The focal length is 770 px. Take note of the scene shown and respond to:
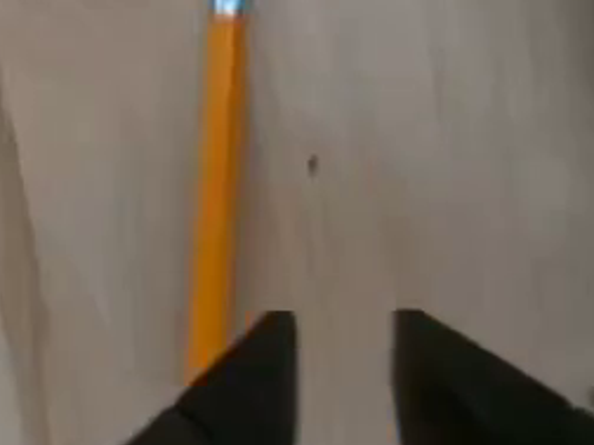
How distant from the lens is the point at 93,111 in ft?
0.475

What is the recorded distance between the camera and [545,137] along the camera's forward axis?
0.144 metres

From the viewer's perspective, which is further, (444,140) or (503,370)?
(444,140)

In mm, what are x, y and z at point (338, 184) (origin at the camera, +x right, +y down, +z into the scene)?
(8, -7, 145)

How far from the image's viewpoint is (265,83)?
14.4cm

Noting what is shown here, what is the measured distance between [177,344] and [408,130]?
0.060 meters

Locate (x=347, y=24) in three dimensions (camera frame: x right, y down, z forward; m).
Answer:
(0.009, -0.037, 0.143)

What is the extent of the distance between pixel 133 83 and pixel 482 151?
6.7 centimetres

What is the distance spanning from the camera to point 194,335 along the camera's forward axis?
14.5 centimetres

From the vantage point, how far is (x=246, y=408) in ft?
0.243

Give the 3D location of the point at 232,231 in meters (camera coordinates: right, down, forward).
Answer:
(-0.012, 0.002, 0.145)

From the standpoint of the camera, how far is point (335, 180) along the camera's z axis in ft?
0.477

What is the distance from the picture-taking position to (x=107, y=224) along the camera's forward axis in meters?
0.146

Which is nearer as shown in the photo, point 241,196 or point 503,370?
point 503,370

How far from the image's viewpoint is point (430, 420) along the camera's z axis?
86mm

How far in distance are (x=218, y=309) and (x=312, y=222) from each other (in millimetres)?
24

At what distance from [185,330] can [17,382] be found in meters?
0.035

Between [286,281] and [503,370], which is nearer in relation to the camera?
[503,370]

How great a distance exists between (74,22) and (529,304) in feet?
0.333

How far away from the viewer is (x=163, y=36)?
0.470 ft

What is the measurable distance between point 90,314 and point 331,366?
0.157 feet
